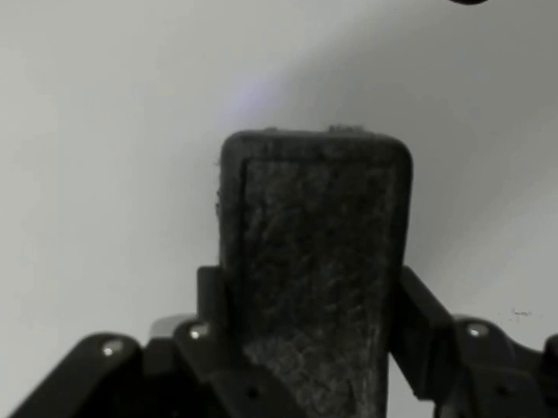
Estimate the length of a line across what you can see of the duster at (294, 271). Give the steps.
Real size: about 4.6 cm
Opposite edges: (220, 266), (395, 280)
Size in the image = sqrt((395 - 220)^2 + (280 - 266)^2) = 176 px
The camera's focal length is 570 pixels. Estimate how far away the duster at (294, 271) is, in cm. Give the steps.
Depth = focal length * real size / size in the image = 570 * 4.6 / 176 = 14.9 cm
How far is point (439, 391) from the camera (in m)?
0.129
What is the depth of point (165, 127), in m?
0.244
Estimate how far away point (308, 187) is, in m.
0.142
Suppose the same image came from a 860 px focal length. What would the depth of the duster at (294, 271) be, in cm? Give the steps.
Depth = focal length * real size / size in the image = 860 * 4.6 / 176 = 22.5 cm
